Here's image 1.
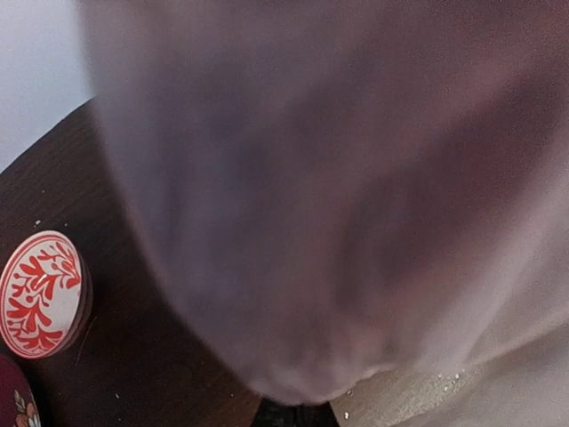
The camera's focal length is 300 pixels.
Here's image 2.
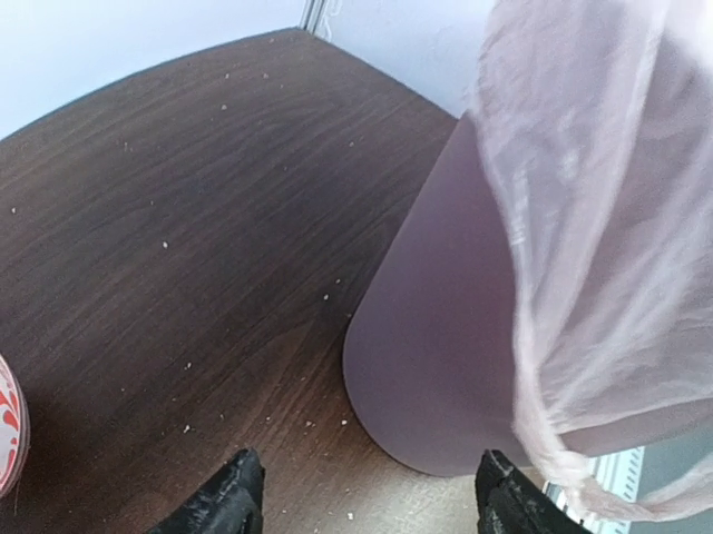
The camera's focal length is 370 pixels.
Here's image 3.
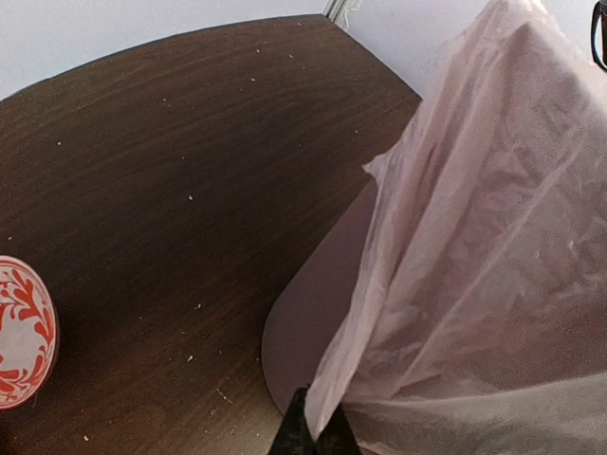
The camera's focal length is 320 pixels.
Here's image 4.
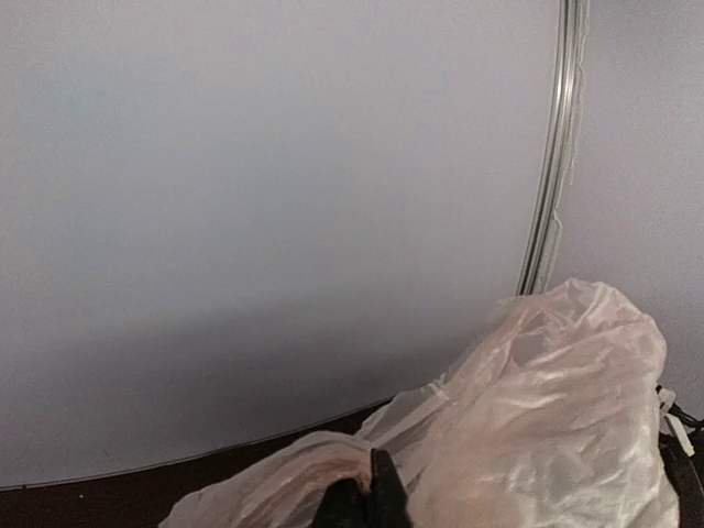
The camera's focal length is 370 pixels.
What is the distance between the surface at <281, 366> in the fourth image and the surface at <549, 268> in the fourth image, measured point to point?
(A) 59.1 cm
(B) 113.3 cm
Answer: A
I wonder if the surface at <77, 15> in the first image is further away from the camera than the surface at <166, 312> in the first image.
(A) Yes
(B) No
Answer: A
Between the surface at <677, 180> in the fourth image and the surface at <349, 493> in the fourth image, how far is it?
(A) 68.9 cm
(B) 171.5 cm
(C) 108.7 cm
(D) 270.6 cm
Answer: A
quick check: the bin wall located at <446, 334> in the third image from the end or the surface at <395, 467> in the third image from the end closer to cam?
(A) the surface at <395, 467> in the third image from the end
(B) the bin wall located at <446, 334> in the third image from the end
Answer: B
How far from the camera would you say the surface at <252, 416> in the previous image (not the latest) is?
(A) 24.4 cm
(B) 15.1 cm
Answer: A
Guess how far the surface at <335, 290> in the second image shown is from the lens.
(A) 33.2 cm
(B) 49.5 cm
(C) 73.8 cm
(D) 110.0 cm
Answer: A
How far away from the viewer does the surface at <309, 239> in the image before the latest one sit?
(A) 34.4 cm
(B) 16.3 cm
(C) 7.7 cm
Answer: A
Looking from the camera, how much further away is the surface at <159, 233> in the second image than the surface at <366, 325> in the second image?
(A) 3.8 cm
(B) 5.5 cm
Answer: B
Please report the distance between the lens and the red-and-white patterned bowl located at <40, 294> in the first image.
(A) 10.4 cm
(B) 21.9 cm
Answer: B
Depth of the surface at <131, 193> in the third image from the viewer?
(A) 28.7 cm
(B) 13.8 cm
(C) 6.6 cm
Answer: A
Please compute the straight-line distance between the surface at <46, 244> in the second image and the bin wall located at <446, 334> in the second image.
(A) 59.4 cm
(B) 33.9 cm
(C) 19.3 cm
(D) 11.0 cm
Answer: B
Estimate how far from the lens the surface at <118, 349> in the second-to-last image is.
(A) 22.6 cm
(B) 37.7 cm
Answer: A
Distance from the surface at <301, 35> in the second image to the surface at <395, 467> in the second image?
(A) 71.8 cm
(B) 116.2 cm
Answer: A
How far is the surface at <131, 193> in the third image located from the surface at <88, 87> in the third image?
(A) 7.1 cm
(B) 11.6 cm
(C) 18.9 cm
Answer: C
